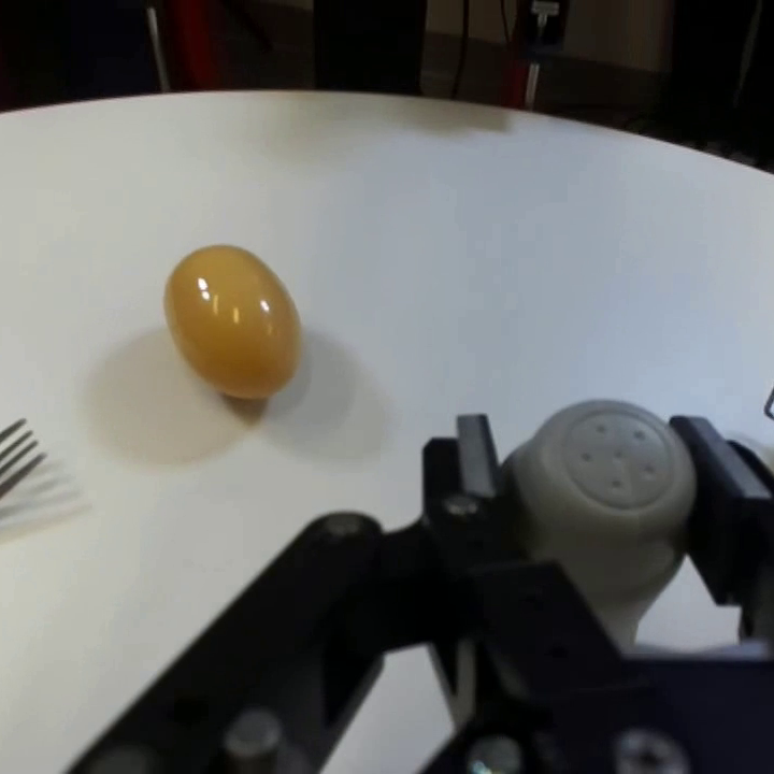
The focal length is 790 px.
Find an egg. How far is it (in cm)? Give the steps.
Location: (229, 304)
Opposite edges: (177, 265), (290, 377)
Apparent size = sqrt((290 - 177)^2 + (377 - 265)^2) = 159 px
Physical size ≈ 5.7 cm
Distance = focal length * physical size / apparent size = 790 * 5.7 / 159 = 28.3 cm
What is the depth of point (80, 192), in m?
0.354
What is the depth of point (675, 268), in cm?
35.8
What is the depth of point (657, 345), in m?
0.328
